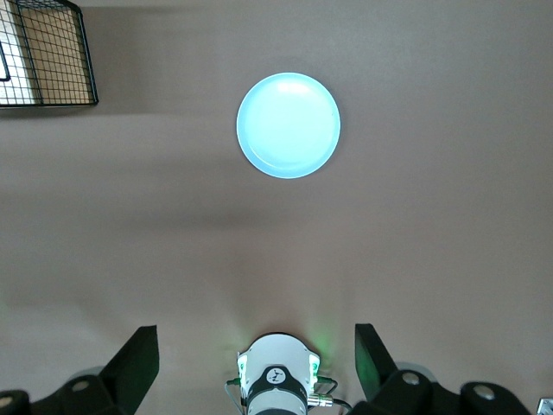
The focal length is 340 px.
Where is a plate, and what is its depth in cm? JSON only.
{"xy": [289, 117], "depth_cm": 60.7}
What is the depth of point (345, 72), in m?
0.585
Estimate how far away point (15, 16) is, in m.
0.427
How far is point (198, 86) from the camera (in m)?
0.595
